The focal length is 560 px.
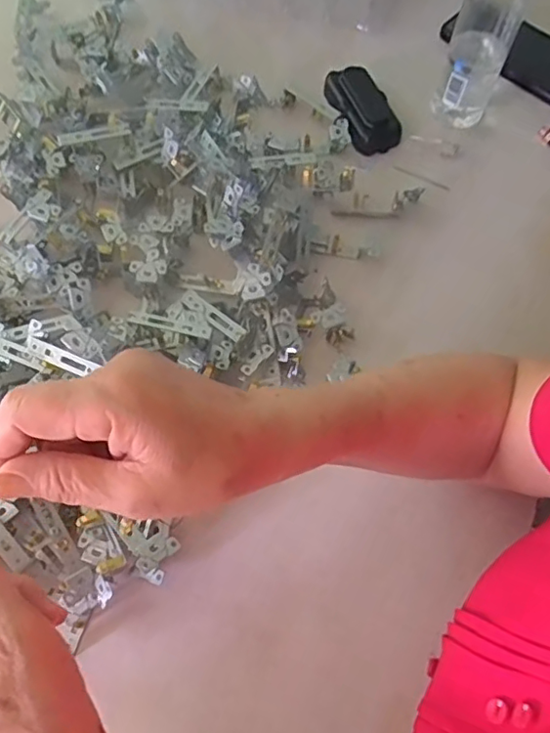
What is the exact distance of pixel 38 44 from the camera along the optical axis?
2.151 feet

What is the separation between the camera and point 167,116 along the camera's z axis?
62.1 cm

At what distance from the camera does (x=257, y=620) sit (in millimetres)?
402

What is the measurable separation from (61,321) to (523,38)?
23.93 inches

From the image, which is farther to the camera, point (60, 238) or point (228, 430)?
point (60, 238)

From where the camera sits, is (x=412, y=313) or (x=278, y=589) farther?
(x=412, y=313)

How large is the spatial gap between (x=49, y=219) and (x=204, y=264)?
0.506 ft

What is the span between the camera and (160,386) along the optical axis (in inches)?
9.64

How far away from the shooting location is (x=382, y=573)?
1.392 ft

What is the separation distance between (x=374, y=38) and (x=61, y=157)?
0.389 m

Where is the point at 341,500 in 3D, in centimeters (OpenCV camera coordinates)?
(5.4, 11.3, 44.9)

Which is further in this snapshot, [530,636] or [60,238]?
[60,238]

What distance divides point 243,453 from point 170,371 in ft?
0.168

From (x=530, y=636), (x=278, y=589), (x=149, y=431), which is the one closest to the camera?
(x=149, y=431)

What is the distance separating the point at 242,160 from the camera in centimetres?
58.3

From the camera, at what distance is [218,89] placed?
65.7cm

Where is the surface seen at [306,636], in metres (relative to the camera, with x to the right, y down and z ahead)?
(0.023, 0.205, 0.400)

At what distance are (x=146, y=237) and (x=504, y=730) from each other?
1.539 feet

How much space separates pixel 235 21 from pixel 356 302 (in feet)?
1.311

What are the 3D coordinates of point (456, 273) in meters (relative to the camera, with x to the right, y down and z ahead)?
(0.176, -0.087, 0.557)

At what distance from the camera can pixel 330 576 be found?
0.421m

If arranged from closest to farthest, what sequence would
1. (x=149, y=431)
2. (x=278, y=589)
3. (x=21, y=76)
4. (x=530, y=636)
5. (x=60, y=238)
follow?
(x=149, y=431) → (x=530, y=636) → (x=278, y=589) → (x=60, y=238) → (x=21, y=76)

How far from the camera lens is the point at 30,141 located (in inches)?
23.93
